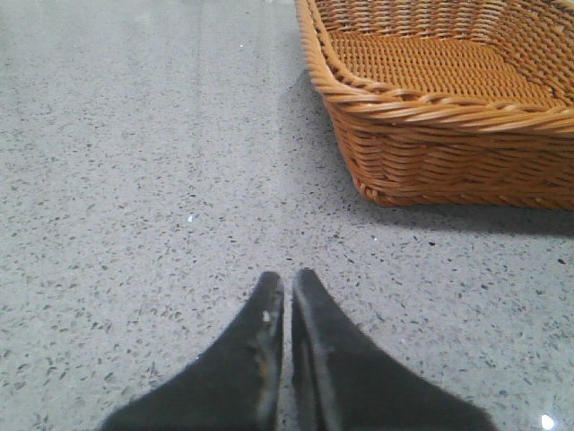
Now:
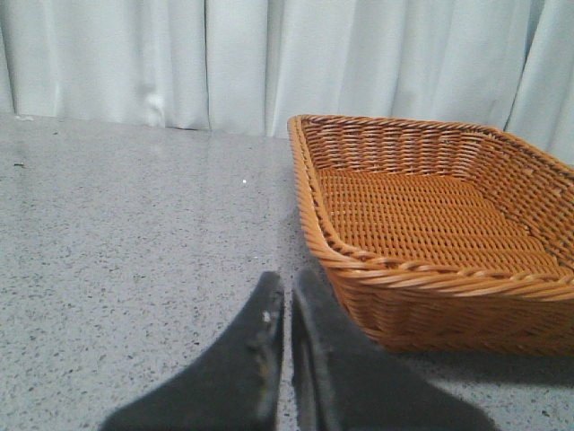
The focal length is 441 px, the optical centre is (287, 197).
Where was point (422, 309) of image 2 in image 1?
[439, 153]
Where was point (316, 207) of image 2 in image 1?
[322, 47]
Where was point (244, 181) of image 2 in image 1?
[241, 46]
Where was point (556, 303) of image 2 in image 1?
out of view
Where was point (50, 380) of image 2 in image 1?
[36, 227]
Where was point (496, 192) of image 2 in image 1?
[517, 54]
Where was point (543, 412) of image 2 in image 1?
[559, 260]
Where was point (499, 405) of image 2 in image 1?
[512, 253]
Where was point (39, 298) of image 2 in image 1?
[19, 152]
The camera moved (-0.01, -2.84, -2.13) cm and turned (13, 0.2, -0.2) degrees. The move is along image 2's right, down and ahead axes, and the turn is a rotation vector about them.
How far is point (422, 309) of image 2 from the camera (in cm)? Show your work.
Same point in image 1: (439, 153)
Lens distortion: small
With the camera's turn undone = (439, 153) rotated by (-13, -0.2, 0.2) degrees = (438, 254)
Shift in y = 254 - 309 = -55 px
Pixels from centre = 254 - 197 = 57 px
Depth = (focal length * move down - pixels from centre * move ahead) / shift = (441 * (-2.84) - 57 * (-2.13)) / (-55) = (-1252.44 - (-121.41)) / (-55) = -1131.03 / (-55) = 20.6 cm
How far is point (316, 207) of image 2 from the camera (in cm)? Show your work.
Same point in image 1: (322, 47)
Lens distortion: small
With the camera's turn undone = (322, 47) rotated by (-13, -0.2, 0.2) degrees = (319, 152)
Shift in y = 152 - 207 = -55 px
Pixels from centre = 152 - 197 = -45 px
Depth = (focal length * move down - pixels from centre * move ahead) / shift = (441 * (-2.84) - (-45) * (-2.13)) / (-55) = (-1252.44 - 95.85) / (-55) = -1348.29 / (-55) = 24.5 cm
